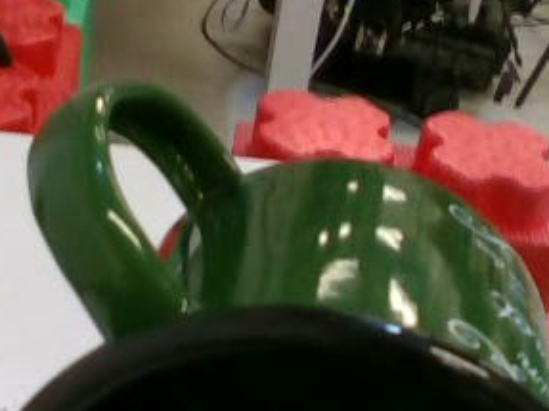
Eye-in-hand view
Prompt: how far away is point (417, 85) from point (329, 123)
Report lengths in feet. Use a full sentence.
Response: Taking depth into account, point (329, 123) and point (417, 85) are 3.9 feet apart.

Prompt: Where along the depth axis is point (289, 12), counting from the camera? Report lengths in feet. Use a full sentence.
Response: Point (289, 12) appears at a camera distance of 4.6 feet.

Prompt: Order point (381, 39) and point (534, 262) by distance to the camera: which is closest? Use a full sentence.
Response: Of point (381, 39) and point (534, 262), nearest the camera position is point (534, 262).

